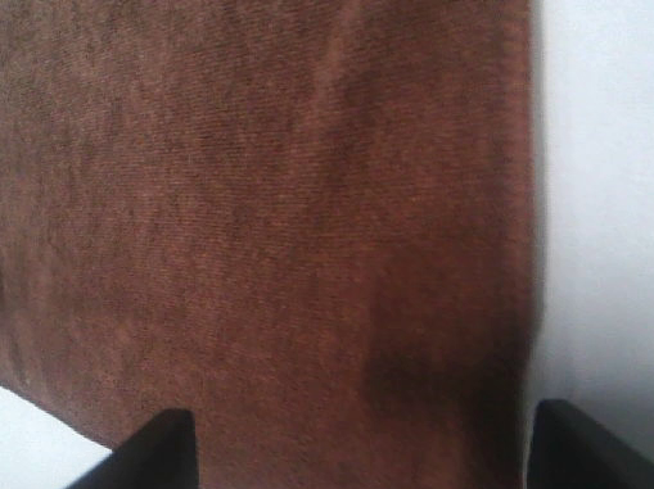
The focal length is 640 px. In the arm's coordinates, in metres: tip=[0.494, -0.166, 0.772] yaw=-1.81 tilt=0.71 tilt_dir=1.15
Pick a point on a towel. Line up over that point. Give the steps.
Towel: at (270, 217)
Where the gripper would land: (436, 407)
Error right in the image ≈ -0.055 m
Error up in the image ≈ 0.036 m
Image right, in the arm's axes = (cos(yaw), sin(yaw)) = (cos(-1.81), sin(-1.81)) = (-0.237, -0.972)
Image up, in the arm's axes = (-sin(yaw), cos(yaw)) = (0.972, -0.237)
Move = error right × image right + error up × image up = -0.055 × (-0.237, -0.972) + 0.036 × (0.972, -0.237) = (0.048, 0.045) m
Goal = tip + move = (0.494, -0.166) + (0.048, 0.045) = (0.542, -0.121) m
Distance to move = √(0.048² + 0.045²) = 0.066 m
Lined up already (within 0.02 m)? 0.066 ≥ 0.02, so no
